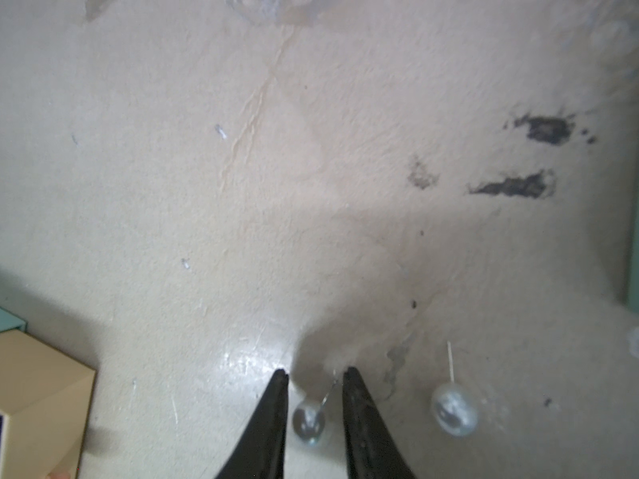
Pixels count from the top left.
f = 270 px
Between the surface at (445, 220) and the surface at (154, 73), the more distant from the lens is the surface at (154, 73).
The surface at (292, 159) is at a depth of 10.3 centimeters.
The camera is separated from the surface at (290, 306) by 10.4 centimeters.
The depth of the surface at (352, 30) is 9.6 centimeters.
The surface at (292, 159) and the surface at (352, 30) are 4.8 centimeters apart.
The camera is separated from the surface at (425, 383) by 9.4 centimeters.
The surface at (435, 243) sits 9.2 centimeters from the camera.
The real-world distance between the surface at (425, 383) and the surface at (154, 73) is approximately 15.9 centimeters.
